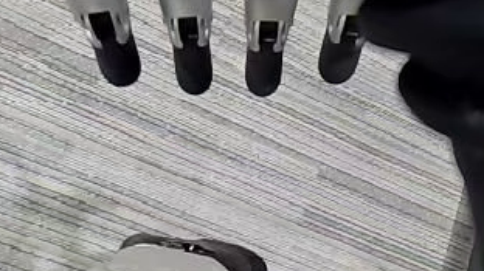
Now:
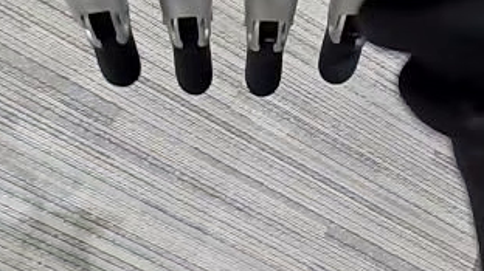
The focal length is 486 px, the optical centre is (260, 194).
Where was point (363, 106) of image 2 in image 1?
hidden
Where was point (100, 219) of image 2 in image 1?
[96, 178]
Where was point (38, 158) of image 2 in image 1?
[27, 122]
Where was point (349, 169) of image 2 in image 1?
[336, 111]
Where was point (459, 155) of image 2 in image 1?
on the gripper
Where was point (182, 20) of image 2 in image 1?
on the gripper
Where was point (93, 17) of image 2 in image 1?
on the gripper
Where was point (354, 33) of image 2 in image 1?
on the gripper
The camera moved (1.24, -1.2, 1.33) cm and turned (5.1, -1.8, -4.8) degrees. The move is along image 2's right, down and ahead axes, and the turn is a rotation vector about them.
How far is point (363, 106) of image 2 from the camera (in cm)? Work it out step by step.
Same point in image 1: hidden, so can't triangulate
Depth by eye ~ 73.4 cm
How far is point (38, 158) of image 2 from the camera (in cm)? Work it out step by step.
Same point in image 1: (27, 122)
Lens distortion: small
Corrected for the turn = (27, 122) rotated by (-5.1, 1.8, 4.8) degrees = (53, 148)
Shift in x = 53 - 38 = 15 px
Pixels from centre = 53 - 260 = -207 px
Depth = (focal length * move right - pixels from centre * move ahead) / shift = (486 * 1.24 - (-207) * 1.33) / 15 = (602.64 - (-275.31)) / 15 = 877.95 / 15 = 58.5 cm
